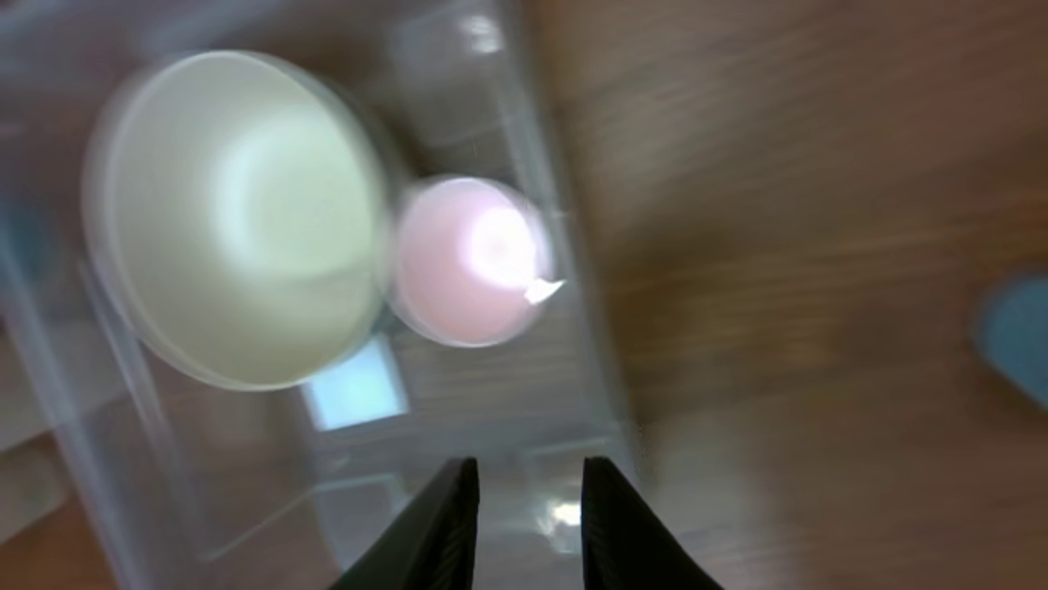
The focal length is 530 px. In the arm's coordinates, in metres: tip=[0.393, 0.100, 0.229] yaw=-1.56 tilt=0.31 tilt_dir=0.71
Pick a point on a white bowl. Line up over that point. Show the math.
White bowl: pixel (234, 181)
Going straight down, the gripper lands at: (600, 277)
Offset right in the image ~ -0.224 m
Offset up in the image ~ 0.056 m
Image right, in the arm's axes = (cos(yaw), sin(yaw)) = (cos(-1.56), sin(-1.56)) = (0.011, -1.000)
Image up, in the arm's axes = (-sin(yaw), cos(yaw)) = (1.000, 0.011)
Move = offset right * image right + offset up * image up = -0.224 * (0.011, -1.000) + 0.056 * (1.000, 0.011) = (0.054, 0.225) m
Target = tip + move = (0.393, 0.100) + (0.054, 0.225) = (0.447, 0.325) m
Distance to move = sqrt(0.054**2 + 0.225**2) = 0.231 m
Lined up before moving (within 0.02 m)? 0.231 >= 0.02, so no
